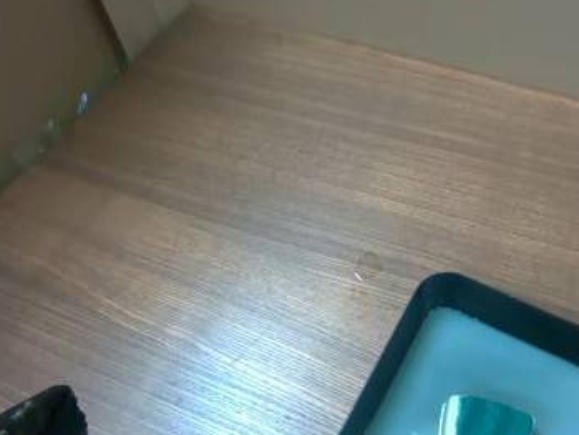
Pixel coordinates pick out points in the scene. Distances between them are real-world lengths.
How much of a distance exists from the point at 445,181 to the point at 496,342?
159mm

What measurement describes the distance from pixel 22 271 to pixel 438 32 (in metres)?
0.453

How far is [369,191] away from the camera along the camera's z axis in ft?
1.589

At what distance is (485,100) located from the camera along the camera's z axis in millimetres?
530

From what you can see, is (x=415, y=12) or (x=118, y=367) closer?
(x=118, y=367)

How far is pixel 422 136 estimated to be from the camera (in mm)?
514

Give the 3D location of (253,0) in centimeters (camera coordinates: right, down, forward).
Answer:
(-4.1, -25.6, 64.7)

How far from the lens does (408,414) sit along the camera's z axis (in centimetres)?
36.1

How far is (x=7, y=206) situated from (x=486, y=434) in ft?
1.537

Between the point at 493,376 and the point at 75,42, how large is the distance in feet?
1.728

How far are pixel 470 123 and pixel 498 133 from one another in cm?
3.0

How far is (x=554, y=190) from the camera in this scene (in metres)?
0.452

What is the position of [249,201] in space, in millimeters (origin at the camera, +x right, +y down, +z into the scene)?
(-34, -14, 499)

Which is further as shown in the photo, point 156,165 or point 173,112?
point 173,112

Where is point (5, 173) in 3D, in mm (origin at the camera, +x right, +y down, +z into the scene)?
(-278, -43, 569)

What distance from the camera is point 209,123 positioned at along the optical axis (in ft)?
1.870

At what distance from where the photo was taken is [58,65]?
0.590 m

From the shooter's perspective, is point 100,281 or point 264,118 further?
point 264,118

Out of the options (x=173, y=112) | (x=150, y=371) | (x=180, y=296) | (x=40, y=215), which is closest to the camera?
(x=150, y=371)

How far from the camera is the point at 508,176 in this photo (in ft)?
1.539

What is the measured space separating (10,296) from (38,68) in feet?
0.766

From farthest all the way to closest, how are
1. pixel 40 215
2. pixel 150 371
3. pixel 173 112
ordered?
pixel 173 112
pixel 40 215
pixel 150 371

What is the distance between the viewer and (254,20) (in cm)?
66.6
